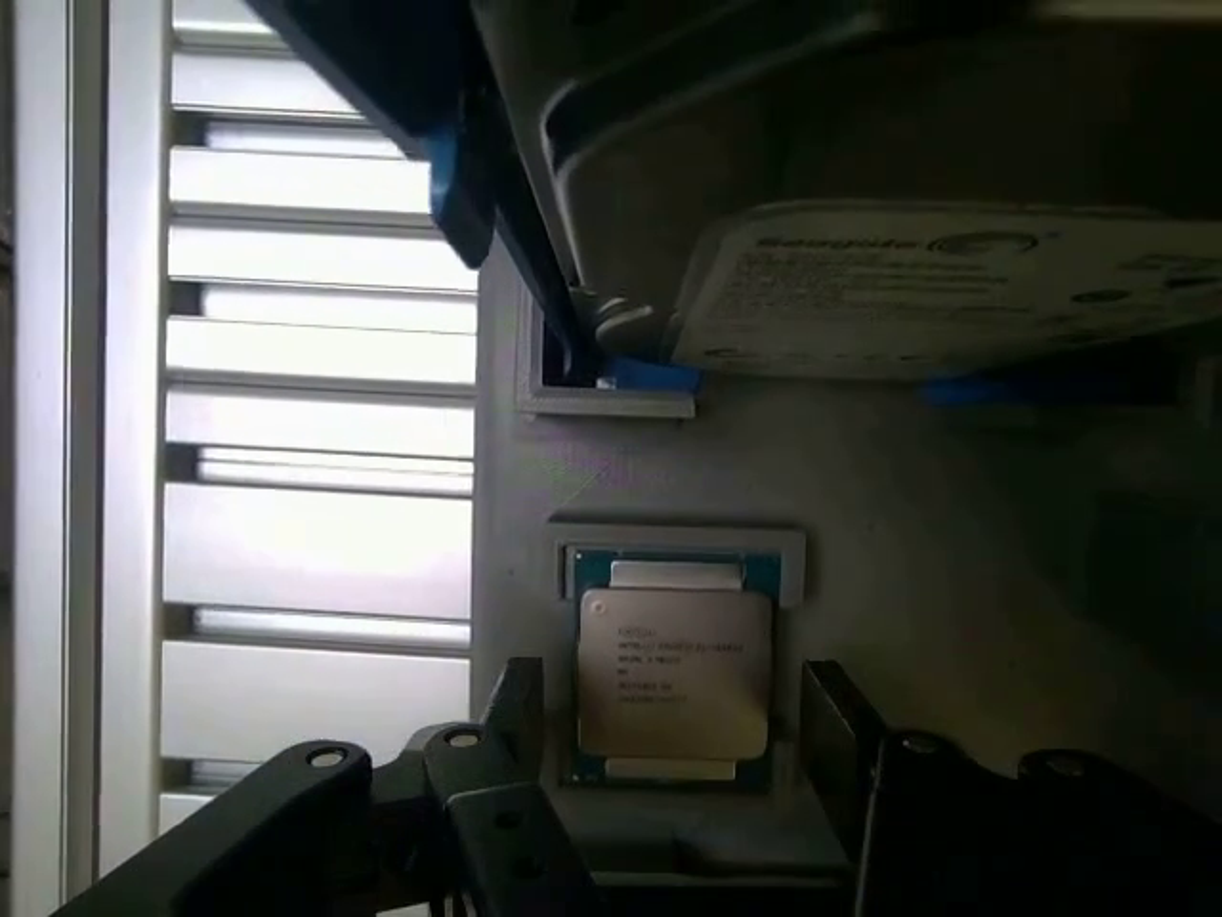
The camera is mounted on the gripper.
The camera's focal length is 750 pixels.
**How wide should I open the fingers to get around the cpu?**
Approx. 4.4cm.

